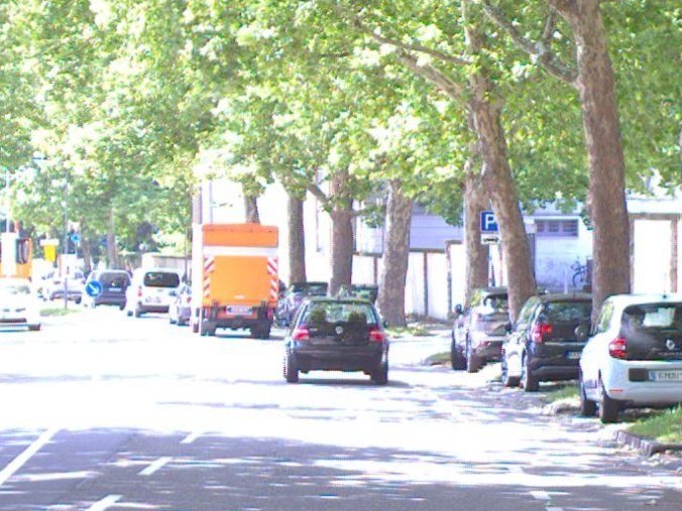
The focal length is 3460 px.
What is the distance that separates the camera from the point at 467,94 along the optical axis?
63012 mm

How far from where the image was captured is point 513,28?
58455mm

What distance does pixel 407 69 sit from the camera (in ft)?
220

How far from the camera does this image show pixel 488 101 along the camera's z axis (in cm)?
6260

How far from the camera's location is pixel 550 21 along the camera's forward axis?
5169 cm
